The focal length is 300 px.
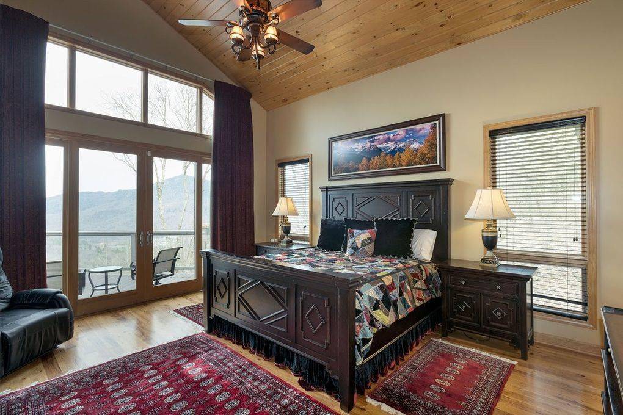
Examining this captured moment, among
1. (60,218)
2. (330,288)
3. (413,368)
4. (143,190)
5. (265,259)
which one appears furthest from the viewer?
(143,190)

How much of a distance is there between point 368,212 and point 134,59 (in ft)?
13.0

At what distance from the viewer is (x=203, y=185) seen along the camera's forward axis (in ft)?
16.5

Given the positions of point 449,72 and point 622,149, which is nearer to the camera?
point 622,149

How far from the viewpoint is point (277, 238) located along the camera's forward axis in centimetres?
571

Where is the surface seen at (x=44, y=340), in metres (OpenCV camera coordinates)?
(-2.37, 1.18, 2.70)

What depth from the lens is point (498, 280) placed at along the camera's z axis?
284cm

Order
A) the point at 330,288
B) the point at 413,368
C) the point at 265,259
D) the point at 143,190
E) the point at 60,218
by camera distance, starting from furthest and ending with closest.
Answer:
the point at 143,190, the point at 60,218, the point at 265,259, the point at 413,368, the point at 330,288

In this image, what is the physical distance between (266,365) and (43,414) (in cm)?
151

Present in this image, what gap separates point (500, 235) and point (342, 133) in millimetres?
2573

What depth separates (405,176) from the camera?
13.3ft

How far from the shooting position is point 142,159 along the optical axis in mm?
4387

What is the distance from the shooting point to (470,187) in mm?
3525

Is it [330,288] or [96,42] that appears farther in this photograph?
[96,42]

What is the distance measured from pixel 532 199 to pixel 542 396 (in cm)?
187

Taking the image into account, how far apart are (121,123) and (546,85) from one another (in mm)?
5101

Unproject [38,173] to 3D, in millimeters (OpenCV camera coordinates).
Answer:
(-3016, -374, 3359)

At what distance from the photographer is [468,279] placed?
302 centimetres

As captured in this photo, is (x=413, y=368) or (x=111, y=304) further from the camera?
(x=111, y=304)

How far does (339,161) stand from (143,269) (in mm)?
3296

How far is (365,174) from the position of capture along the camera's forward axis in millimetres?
4430

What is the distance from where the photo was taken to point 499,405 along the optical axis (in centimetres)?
207

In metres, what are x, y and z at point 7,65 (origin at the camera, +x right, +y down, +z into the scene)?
(-3.19, -1.49, 3.19)
